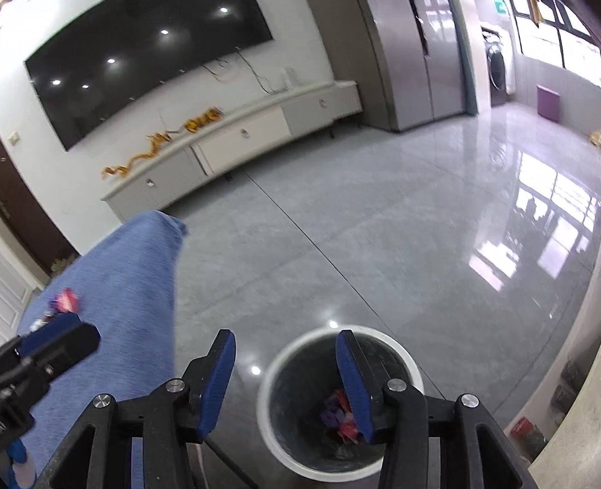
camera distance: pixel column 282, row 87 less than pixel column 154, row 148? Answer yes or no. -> no
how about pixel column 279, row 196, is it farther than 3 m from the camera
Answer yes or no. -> no
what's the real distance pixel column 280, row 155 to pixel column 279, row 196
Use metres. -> approximately 0.56 m
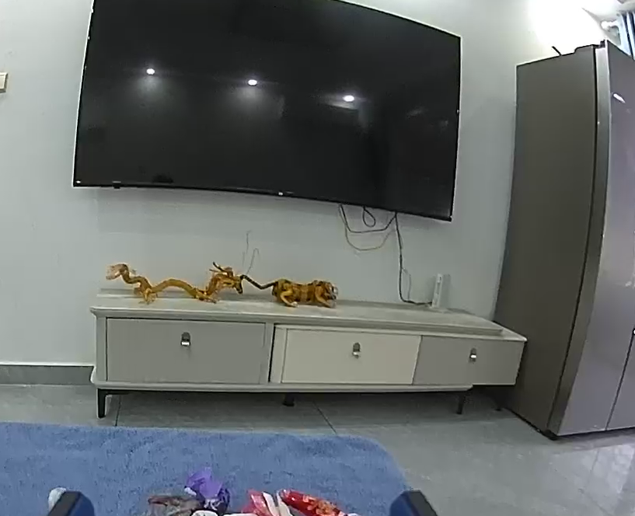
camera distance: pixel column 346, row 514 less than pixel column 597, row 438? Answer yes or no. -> yes
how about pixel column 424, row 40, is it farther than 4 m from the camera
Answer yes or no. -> no
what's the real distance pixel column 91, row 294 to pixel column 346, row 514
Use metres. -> approximately 1.62 m
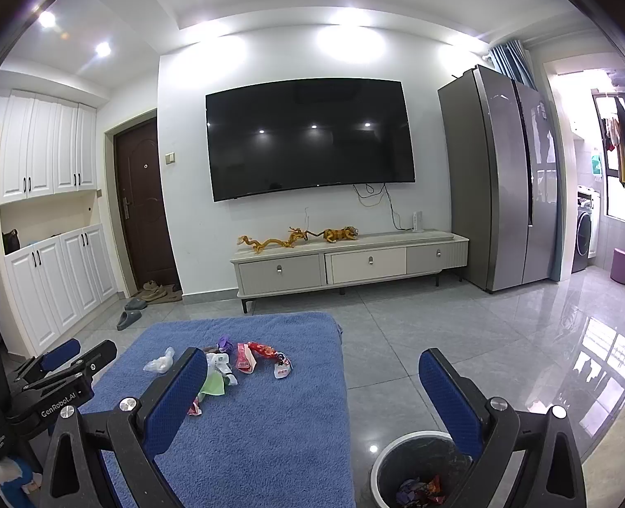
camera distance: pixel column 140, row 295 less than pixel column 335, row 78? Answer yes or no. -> no
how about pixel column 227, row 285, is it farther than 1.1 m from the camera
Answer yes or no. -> yes
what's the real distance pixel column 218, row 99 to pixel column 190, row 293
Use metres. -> approximately 1.65 m
